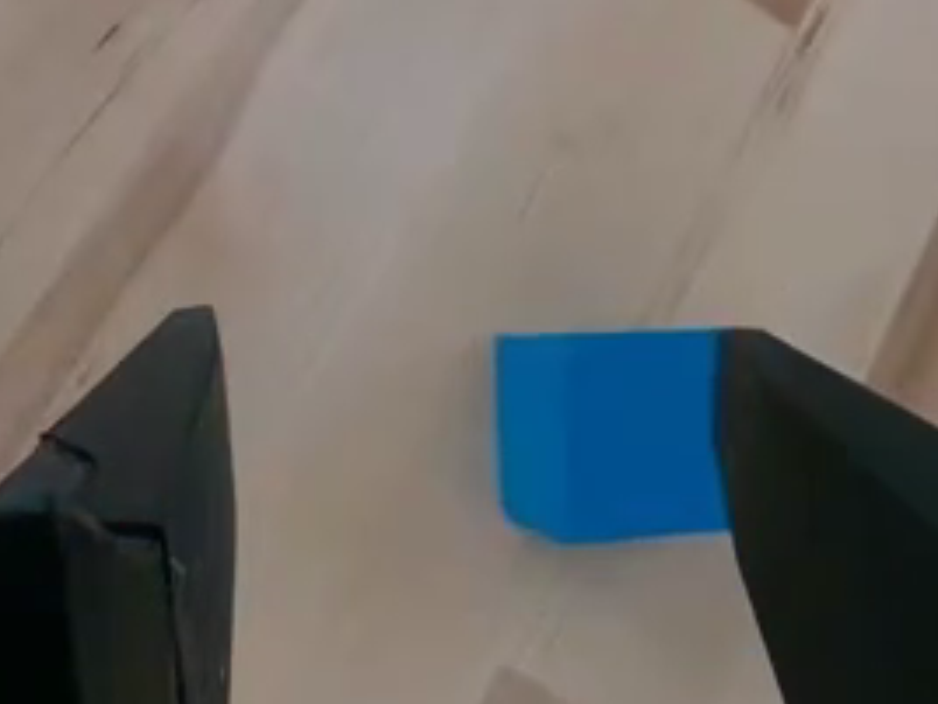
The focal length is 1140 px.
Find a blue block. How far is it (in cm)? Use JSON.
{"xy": [607, 390], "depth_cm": 17.5}
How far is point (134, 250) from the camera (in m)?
0.183
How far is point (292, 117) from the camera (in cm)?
19.3
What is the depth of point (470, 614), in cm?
18.8
